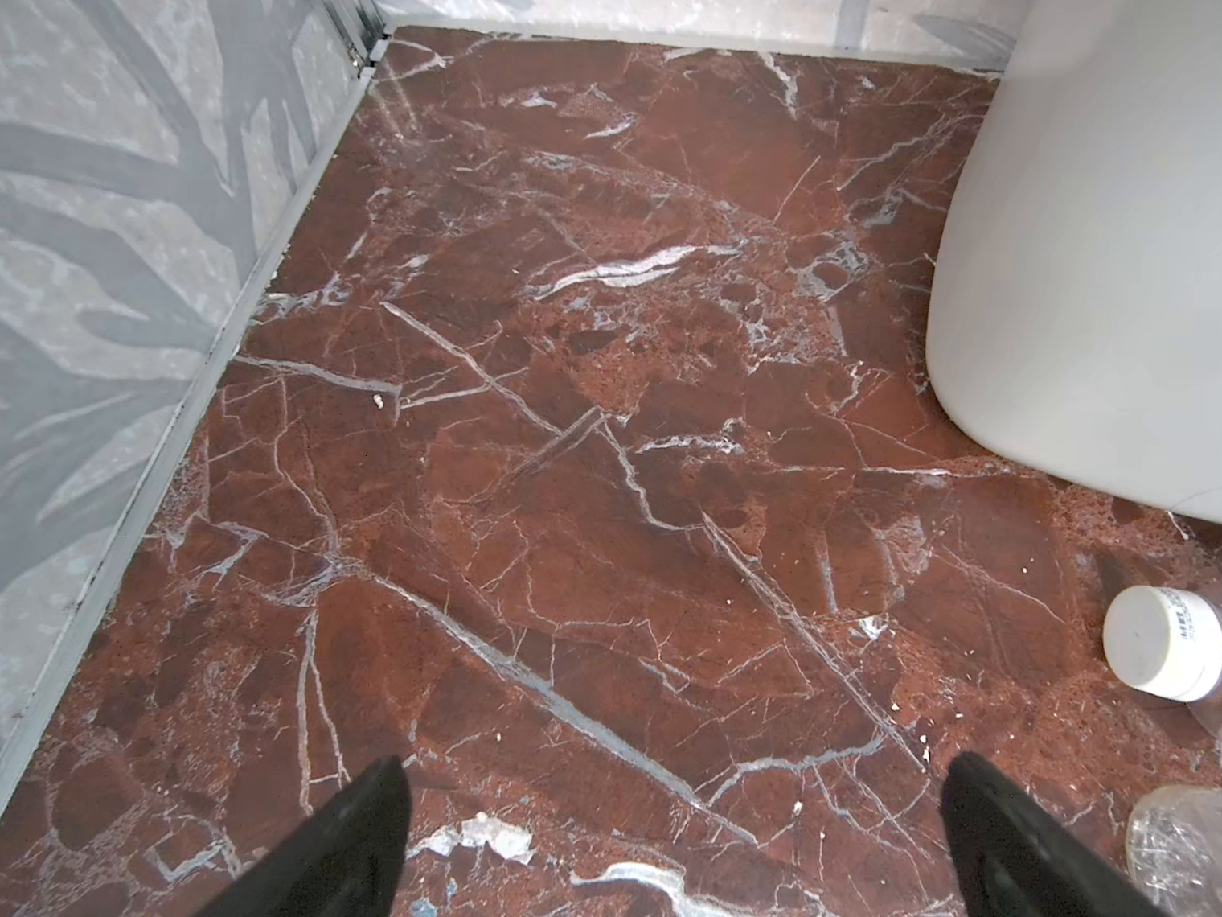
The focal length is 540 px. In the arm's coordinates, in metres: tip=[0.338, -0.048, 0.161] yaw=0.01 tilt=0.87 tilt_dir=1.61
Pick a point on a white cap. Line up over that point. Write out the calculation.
White cap: pixel (1164, 641)
Where the gripper would land: (681, 754)
Error right in the picture ≈ 0.183 m
Error up in the picture ≈ 0.037 m
Picture right, in the arm's axes = (cos(yaw), sin(yaw)) = (cos(0.01), sin(0.01)) = (1.000, 0.010)
Picture up, in the arm's axes = (-sin(yaw), cos(yaw)) = (-0.010, 1.000)
Move = error right · picture right + error up · picture up = 0.183 · (1.000, 0.010) + 0.037 · (-0.010, 1.000) = (0.183, 0.039) m
Goal = tip + move = (0.338, -0.048) + (0.183, 0.039) = (0.521, -0.009) m
Length of the move = √(0.183² + 0.039²) = 0.187 m
Already lined up (within 0.02 m)? 0.187 ≥ 0.02, so no
